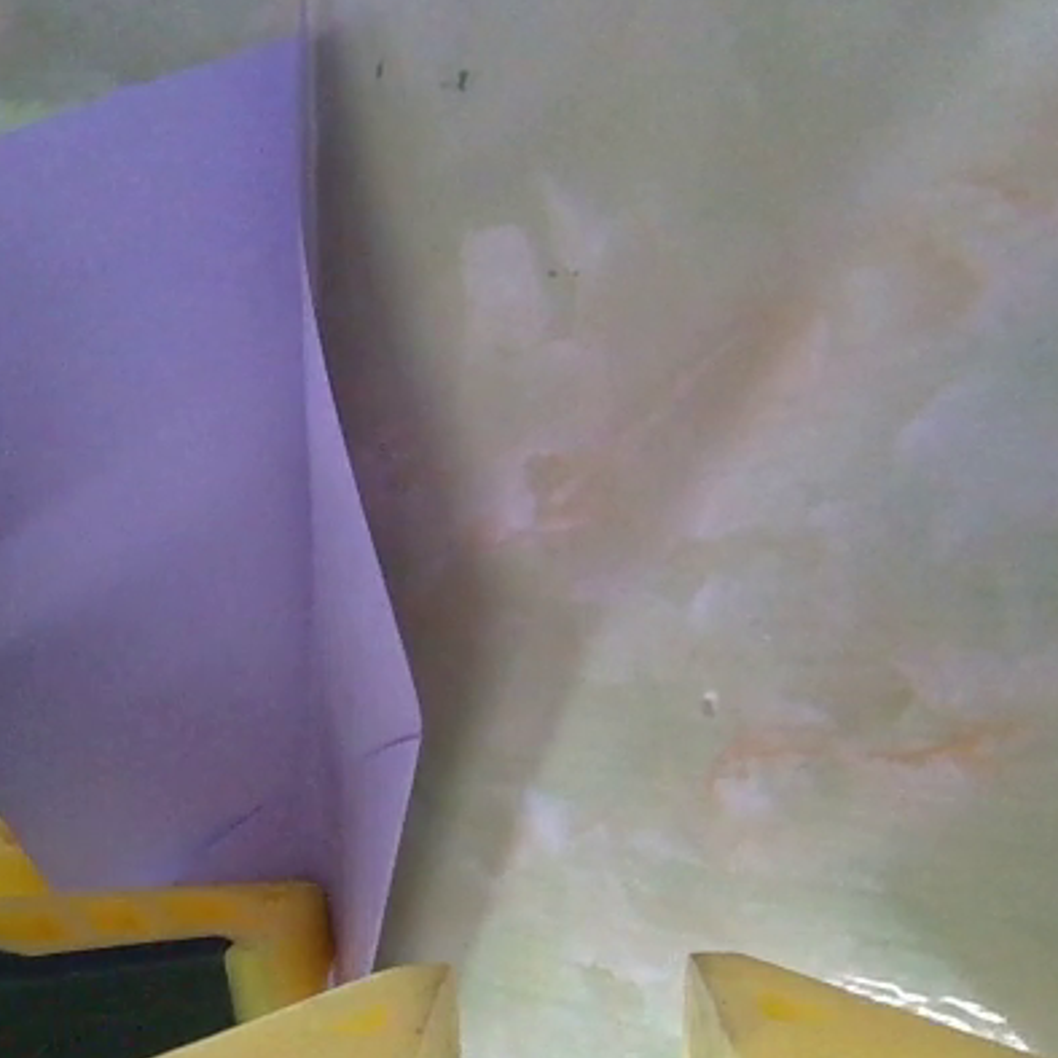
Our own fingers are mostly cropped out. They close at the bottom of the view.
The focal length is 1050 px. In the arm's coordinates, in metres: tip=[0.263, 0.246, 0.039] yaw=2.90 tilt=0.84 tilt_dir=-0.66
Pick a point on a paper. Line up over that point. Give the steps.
Paper: pixel (38, 353)
Going straight down, the gripper lands at: (754, 910)
Gap right in the picture ≈ -0.090 m
Gap up in the picture ≈ 0.065 m
Picture right, in the arm's axes = (cos(yaw), sin(yaw)) = (cos(2.90), sin(2.90)) = (-0.971, 0.239)
Picture up, in the arm's axes = (-sin(yaw), cos(yaw)) = (-0.239, -0.971)
Move = gap right × picture right + gap up × picture up = -0.090 × (-0.971, 0.239) + 0.065 × (-0.239, -0.971) = (0.072, -0.085) m
Goal = tip + move = (0.263, 0.246) + (0.072, -0.085) = (0.335, 0.161) m
Distance to move = √(0.072² + (-0.085)²) = 0.111 m
Lined up before the move (within 0.02 m)? 0.111 ≥ 0.02, so no
